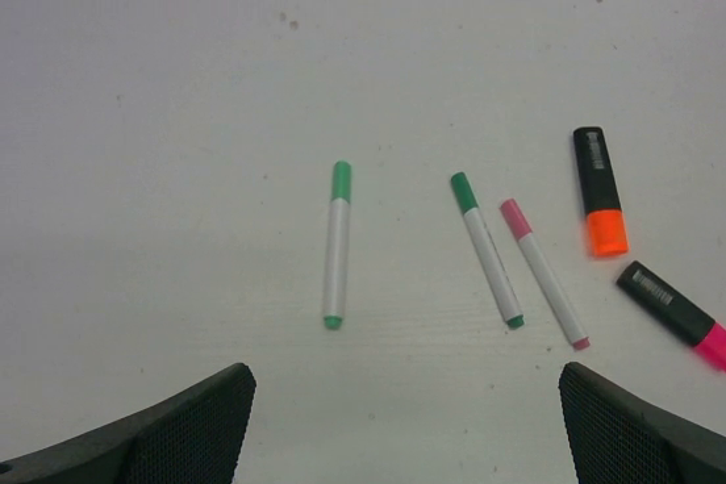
[INFO] the black-and-orange marker located at (603, 213) lateral displacement from the jaws: 140 mm to the right
[INFO] depth reading for the black-and-pink marker located at (691, 325): 370 mm
[INFO] left/right shift for the black-and-pink marker located at (691, 325): 199 mm to the right
[INFO] the black-and-orange marker located at (603, 213) along-axis offset from the gripper tips: 230 mm
